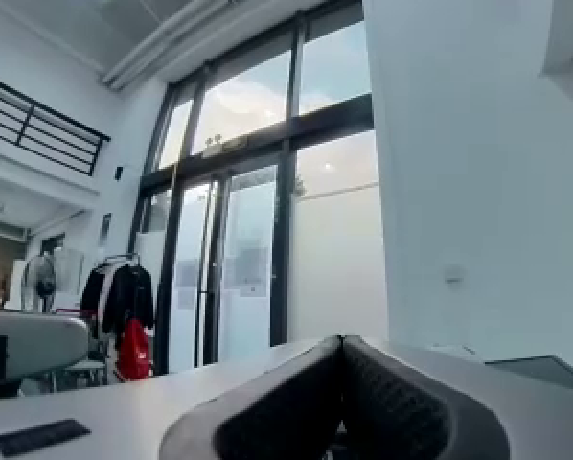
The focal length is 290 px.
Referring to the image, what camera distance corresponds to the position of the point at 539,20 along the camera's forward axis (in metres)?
1.002

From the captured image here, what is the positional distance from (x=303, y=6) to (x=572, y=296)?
406.7 centimetres

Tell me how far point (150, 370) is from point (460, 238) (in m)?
3.026

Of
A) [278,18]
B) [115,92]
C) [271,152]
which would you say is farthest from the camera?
[115,92]

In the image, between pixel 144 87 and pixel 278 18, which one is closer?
pixel 278 18

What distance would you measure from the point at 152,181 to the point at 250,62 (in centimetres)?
209.4

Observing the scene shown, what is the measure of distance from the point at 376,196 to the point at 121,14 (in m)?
5.515

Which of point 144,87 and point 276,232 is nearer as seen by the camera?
point 276,232

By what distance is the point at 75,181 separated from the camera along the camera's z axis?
416.7cm

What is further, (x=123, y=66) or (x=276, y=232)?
(x=123, y=66)

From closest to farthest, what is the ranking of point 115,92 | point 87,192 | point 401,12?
point 401,12 → point 87,192 → point 115,92

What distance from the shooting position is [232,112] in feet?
11.200

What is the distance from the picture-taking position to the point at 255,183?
285.4 cm

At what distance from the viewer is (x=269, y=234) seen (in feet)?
8.504

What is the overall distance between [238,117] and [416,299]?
282.2 cm

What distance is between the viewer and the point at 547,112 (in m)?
1.159

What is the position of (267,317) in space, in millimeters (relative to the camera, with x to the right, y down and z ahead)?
(-169, 727, 2431)

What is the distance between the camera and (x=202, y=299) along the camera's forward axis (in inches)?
111.91

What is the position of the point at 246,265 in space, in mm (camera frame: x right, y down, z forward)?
(-366, 321, 2668)

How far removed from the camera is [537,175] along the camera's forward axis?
46.10 inches

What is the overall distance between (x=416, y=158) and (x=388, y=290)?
823 millimetres

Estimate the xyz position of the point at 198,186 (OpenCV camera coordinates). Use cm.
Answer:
(-103.9, -48.9, 338.1)

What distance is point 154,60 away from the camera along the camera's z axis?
14.201 feet
